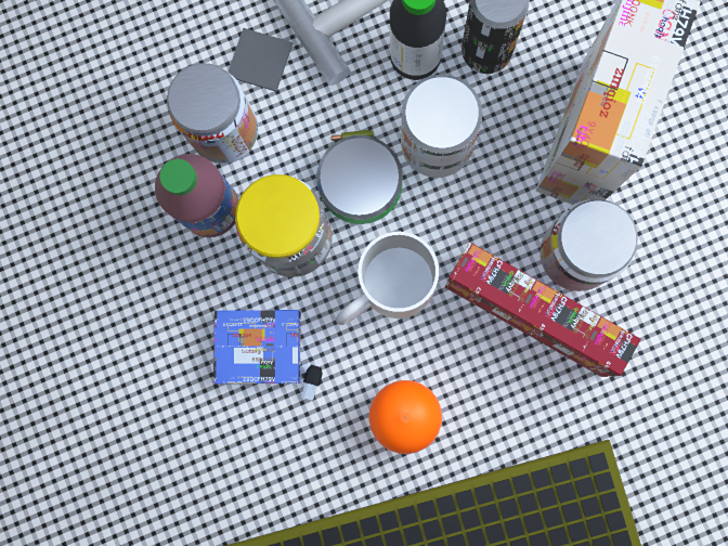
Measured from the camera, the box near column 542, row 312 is 879 mm away.
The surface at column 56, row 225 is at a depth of 994 mm.
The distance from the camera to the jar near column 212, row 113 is 883 mm.
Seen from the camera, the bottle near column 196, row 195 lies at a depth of 865 mm.
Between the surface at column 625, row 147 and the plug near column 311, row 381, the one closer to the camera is the surface at column 625, row 147.
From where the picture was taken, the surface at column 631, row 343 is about 873 mm away.
